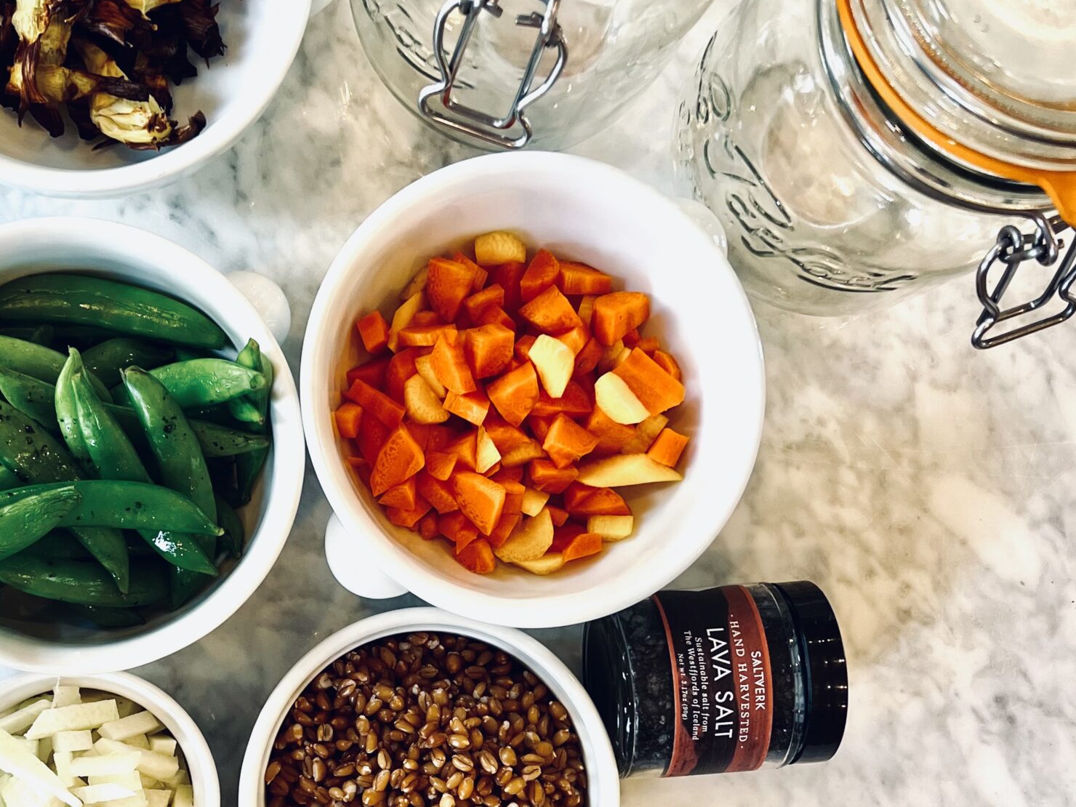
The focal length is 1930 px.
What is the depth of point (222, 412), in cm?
53.1
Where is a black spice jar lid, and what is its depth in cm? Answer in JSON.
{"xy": [818, 670], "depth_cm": 55.5}
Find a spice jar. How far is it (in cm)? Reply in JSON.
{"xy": [720, 680], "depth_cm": 54.9}
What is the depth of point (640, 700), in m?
0.548
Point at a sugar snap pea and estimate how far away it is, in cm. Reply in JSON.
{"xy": [109, 508], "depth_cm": 50.9}
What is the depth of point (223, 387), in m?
0.514
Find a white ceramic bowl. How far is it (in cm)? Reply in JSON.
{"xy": [677, 317], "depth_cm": 54.0}
